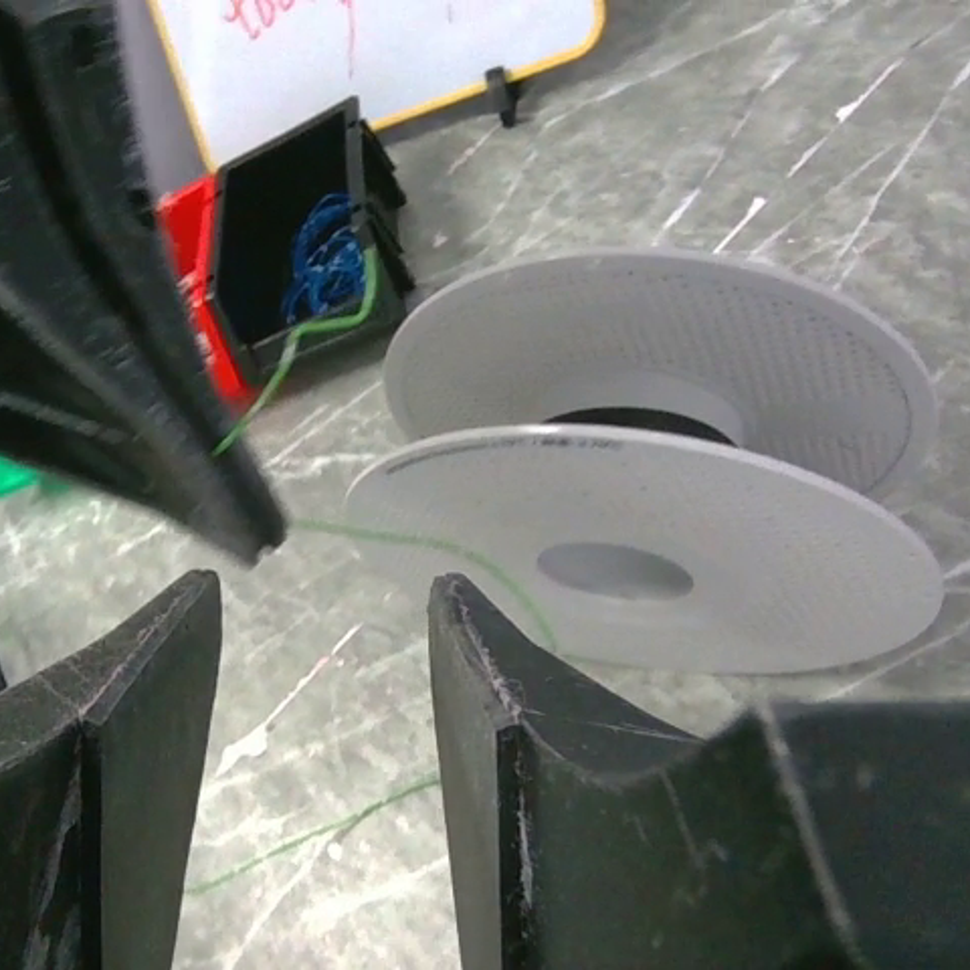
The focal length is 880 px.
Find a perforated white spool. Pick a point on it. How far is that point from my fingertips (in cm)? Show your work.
Where the fingertips would meet: at (325, 591), depth: about 14.9 cm
Perforated white spool: at (692, 334), depth: about 28.0 cm
Forward = object depth - fingertip depth = 28.0 - 14.9 = 13.1 cm
Right of the fingertips: about 11.2 cm
Down from the fingertips: about -6.6 cm
Total distance = sqrt(forward^2 + right^2 + down^2) = sqrt(13.1^2 + 11.2^2 + (-6.6)^2) = 18.5 cm
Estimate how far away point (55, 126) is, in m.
0.163
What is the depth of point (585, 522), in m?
0.279
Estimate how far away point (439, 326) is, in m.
0.307
